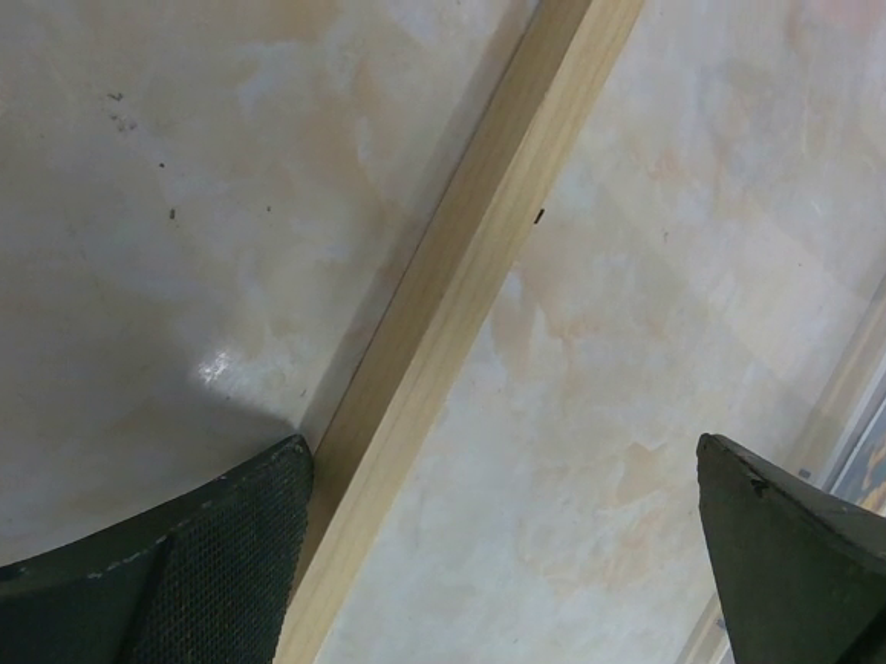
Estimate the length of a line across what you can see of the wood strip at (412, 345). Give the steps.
Real size ≈ 2.2 cm
Opposite edges: (378, 329), (459, 369)
Size in pixels = √((459 - 378)² + (369 - 329)²) = 90 px
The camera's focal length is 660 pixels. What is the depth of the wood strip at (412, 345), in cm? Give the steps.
Distance from the camera = focal length · real size / size in pixels = 660 · 2.2 / 90 = 16.1 cm
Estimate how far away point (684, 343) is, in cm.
25.3
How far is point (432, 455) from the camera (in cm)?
18.1
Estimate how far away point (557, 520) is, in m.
0.24
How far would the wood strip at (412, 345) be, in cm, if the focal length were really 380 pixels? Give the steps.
Distance from the camera = focal length · real size / size in pixels = 380 · 2.2 / 90 = 9.3 cm
